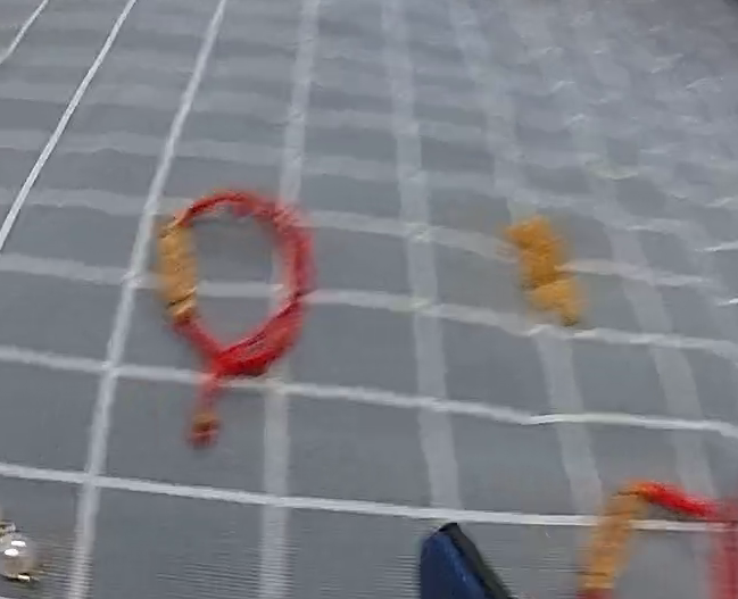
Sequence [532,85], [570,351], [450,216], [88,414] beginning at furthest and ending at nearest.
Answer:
[532,85]
[450,216]
[570,351]
[88,414]

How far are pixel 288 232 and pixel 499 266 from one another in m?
0.082

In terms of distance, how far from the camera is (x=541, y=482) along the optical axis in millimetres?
208

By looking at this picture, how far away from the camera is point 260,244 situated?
9.56 inches

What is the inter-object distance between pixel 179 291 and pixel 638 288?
184 mm

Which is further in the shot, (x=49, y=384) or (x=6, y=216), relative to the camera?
(x=6, y=216)

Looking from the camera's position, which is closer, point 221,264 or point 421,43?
point 221,264

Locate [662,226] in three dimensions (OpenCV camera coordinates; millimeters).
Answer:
(142, -35, 314)

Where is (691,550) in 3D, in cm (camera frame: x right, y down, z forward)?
(11.2, 7.8, 20.6)

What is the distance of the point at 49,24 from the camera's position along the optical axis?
0.326 metres

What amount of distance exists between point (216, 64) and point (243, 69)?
0.045ft

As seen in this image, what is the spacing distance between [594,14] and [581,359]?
348mm

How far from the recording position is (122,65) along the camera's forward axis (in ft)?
1.007

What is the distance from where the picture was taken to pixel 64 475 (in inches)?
6.71

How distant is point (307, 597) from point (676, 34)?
52.5 cm

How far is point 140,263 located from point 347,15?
9.29 inches

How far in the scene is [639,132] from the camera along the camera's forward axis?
0.373m

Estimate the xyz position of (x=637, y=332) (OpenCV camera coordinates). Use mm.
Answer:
(106, 11, 260)

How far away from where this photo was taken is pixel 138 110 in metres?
0.284

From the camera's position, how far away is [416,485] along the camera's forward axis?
19.7 centimetres

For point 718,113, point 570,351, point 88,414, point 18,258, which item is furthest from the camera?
point 718,113

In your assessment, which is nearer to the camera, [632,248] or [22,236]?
[22,236]

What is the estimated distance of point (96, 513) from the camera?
167 mm
